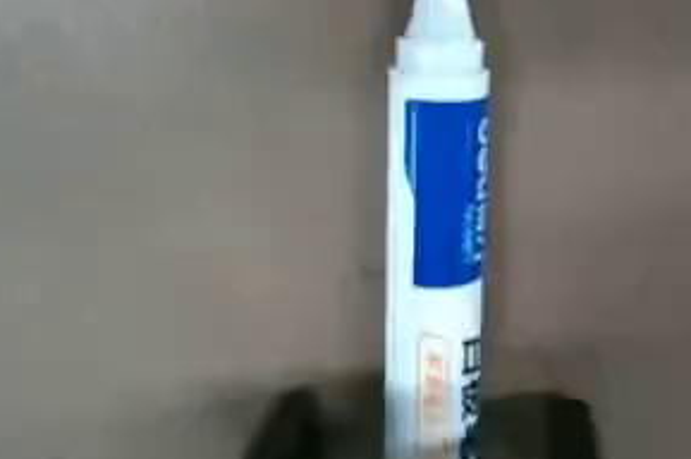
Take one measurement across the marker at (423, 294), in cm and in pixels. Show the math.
Actual size: about 1.3 cm
Edges: (388, 294), (481, 296)
Size in pixels = sqrt((481 - 388)^2 + (296 - 294)^2) = 93 px
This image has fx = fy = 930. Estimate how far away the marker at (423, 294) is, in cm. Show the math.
Distance = focal length * actual size / size in pixels = 930 * 1.3 / 93 = 13.0 cm
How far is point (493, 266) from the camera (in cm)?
14.8
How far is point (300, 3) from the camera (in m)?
0.139
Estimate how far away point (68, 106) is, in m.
0.142
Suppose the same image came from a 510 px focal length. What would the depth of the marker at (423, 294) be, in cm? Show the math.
Distance = focal length * actual size / size in pixels = 510 * 1.3 / 93 = 7.1 cm
